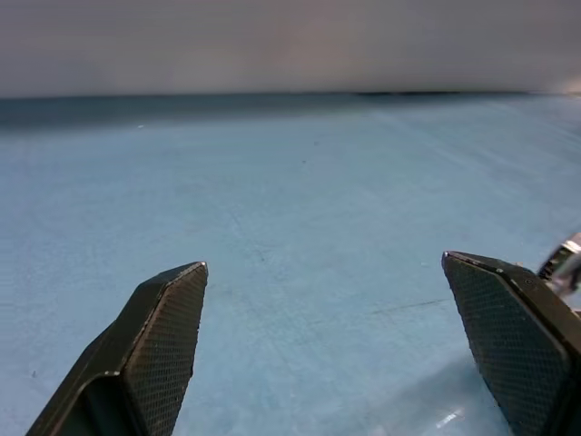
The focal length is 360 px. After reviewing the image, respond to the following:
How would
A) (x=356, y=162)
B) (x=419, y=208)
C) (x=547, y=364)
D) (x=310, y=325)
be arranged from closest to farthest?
(x=547, y=364) → (x=310, y=325) → (x=419, y=208) → (x=356, y=162)

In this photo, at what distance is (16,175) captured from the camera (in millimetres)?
275

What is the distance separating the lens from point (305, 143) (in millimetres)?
407

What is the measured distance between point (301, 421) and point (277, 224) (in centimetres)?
14.9

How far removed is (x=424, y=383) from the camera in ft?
0.598

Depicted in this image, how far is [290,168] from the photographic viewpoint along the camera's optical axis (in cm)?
35.7

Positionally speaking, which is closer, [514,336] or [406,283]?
[514,336]

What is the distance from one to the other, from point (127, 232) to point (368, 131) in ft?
1.075

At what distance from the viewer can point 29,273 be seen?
20.3cm

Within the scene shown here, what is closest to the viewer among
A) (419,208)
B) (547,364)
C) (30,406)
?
(547,364)

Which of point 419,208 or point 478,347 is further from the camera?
point 419,208

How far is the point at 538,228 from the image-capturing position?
321mm

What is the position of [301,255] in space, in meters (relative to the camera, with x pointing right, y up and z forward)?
(0.007, -0.025, 0.253)

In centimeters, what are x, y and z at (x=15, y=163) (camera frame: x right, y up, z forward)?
(-22.5, 4.5, 28.7)

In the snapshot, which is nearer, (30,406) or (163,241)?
(30,406)

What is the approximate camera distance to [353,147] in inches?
16.41

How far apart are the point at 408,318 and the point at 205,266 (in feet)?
0.508

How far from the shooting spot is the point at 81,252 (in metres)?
0.222

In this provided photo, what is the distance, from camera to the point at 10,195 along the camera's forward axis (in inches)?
10.06

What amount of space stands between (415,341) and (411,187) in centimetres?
19.0

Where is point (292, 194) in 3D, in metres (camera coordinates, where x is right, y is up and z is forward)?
(0.000, 0.022, 0.318)

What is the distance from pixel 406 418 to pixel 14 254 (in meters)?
0.237

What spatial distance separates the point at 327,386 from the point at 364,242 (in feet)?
0.410
